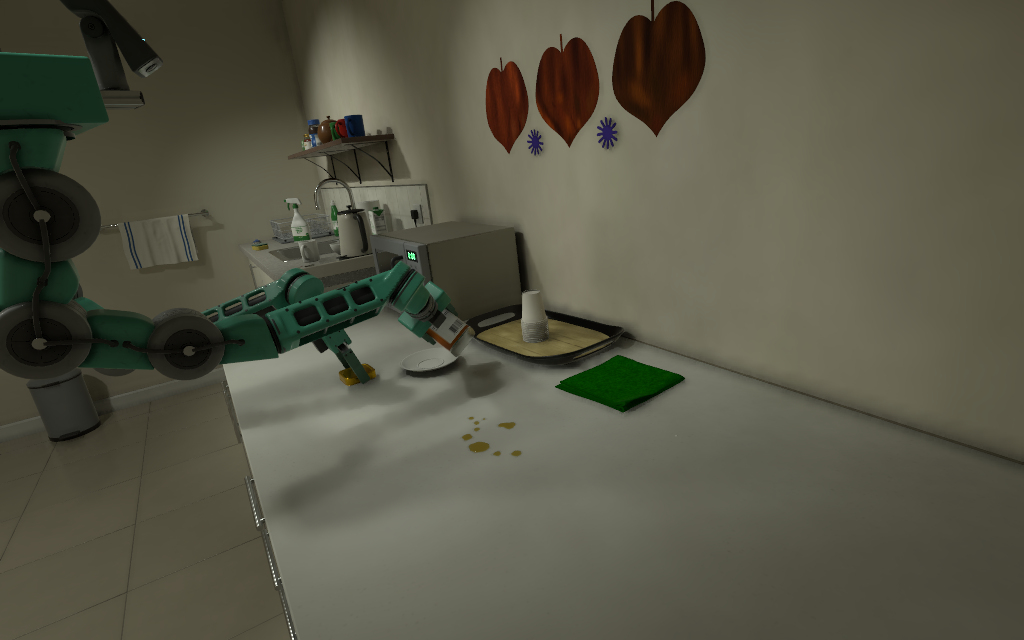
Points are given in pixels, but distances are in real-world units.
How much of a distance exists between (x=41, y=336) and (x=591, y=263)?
1.11m

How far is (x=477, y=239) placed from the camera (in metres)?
1.59

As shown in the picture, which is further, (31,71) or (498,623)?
(31,71)

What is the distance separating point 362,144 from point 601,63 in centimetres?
164.2

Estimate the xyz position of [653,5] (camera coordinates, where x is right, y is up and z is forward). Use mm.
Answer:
(280, 622, 1041)

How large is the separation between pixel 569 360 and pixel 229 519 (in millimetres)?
1740

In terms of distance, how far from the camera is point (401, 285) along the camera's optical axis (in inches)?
39.35

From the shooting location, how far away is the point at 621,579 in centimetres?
61.2

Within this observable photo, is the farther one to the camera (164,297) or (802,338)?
(164,297)

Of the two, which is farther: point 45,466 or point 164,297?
point 164,297

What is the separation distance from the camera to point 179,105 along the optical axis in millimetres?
3259

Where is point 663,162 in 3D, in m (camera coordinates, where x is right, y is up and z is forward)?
(0.322, 0.335, 1.120)

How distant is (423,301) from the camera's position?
1076mm

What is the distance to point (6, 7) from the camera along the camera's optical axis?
2.79 metres

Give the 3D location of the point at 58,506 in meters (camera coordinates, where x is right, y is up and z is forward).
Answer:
(-2.054, -0.845, 2.386)

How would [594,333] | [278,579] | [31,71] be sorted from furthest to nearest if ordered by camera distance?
[594,333] > [278,579] > [31,71]

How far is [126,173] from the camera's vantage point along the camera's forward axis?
125.54 inches

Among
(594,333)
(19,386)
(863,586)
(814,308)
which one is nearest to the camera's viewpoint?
(863,586)

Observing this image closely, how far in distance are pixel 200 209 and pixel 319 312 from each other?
3101 millimetres

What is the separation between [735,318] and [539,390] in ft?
1.40

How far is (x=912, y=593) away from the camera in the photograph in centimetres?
55.2

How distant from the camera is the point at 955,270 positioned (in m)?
0.73

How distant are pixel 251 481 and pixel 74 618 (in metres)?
1.28
